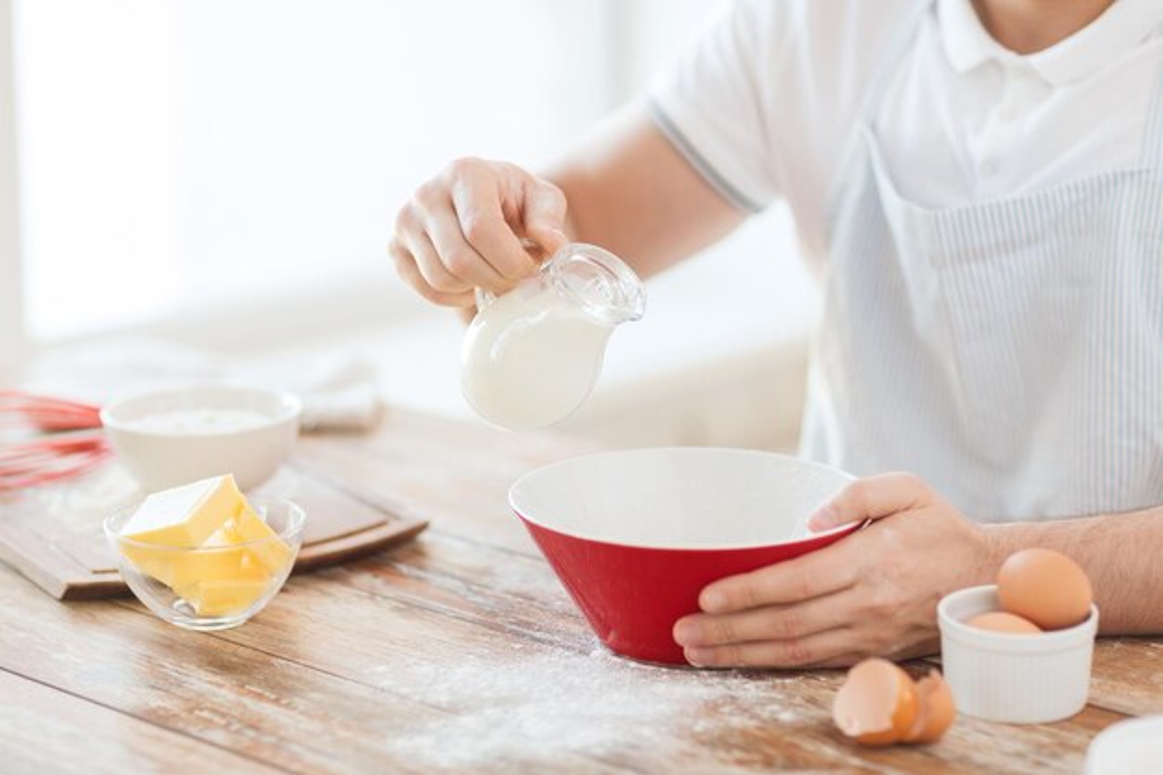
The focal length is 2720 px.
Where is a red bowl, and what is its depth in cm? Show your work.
Pixel: (669, 530)
Edge pixels: (543, 552), (848, 478)
Apparent size = sqrt((848 - 543)**2 + (552 - 478)**2) = 314 px
True size ~ 20.4 cm
Distance = focal length * true size / apparent size = 2720 * 20.4 / 314 = 176.7 cm
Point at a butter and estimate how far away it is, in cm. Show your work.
Pixel: (218, 541)
Edge pixels: (130, 517), (281, 573)
Apparent size = sqrt((281 - 130)**2 + (573 - 517)**2) = 161 px
True size ~ 9.9 cm
Distance = focal length * true size / apparent size = 2720 * 9.9 / 161 = 167.3 cm
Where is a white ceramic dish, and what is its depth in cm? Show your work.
Pixel: (207, 441)
Edge pixels: (110, 441), (298, 430)
Apparent size = sqrt((298 - 110)**2 + (441 - 430)**2) = 188 px
True size ~ 13.1 cm
Distance = focal length * true size / apparent size = 2720 * 13.1 / 188 = 189.5 cm
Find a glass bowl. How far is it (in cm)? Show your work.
Pixel: (209, 569)
Edge pixels: (125, 582), (296, 556)
Apparent size = sqrt((296 - 125)**2 + (582 - 556)**2) = 173 px
True size ~ 10.7 cm
Distance = focal length * true size / apparent size = 2720 * 10.7 / 173 = 168.2 cm
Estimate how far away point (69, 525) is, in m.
1.883
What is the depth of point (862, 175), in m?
2.114
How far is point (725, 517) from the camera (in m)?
1.798
